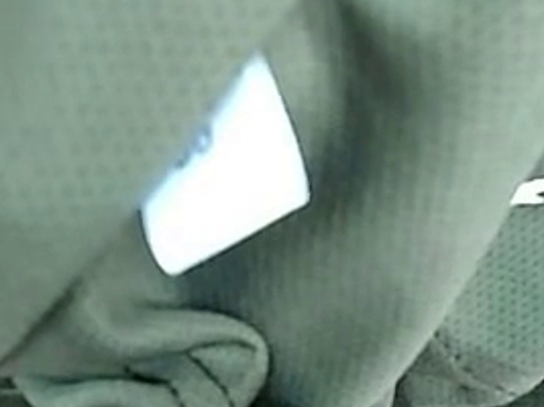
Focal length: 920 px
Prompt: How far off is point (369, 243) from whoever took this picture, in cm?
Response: Looks like 15.7cm.

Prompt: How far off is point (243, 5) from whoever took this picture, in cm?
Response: Looks like 13.2cm.

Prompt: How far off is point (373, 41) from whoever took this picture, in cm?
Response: Looks like 13.9cm.

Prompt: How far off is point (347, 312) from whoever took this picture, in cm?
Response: Looks like 16.4cm.

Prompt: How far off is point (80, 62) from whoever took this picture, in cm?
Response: Looks like 13.2cm.

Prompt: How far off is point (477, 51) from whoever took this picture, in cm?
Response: Looks like 13.5cm.

